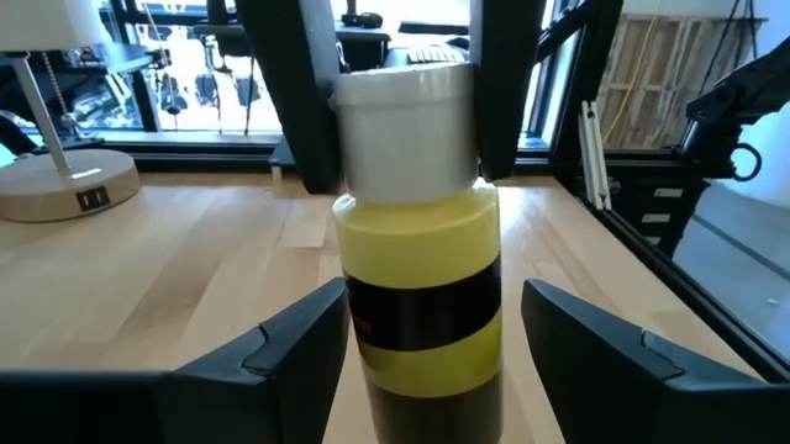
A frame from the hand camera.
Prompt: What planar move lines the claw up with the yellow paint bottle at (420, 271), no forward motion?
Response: Approximately 0.6 centimeters left and 2.3 centimeters up.

